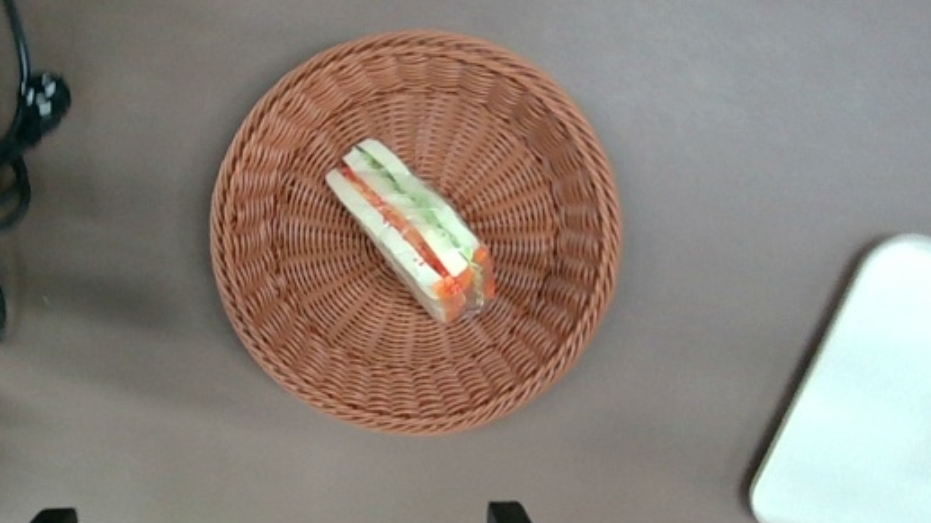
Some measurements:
Work out how far the sandwich is from the camera's viewpoint.
17.6 in
Estimate the round reddish-brown basket's real width, not how big it looks in the image.
11.4 in
Compute the depth of the round reddish-brown basket in camera coordinates.
21.9 in
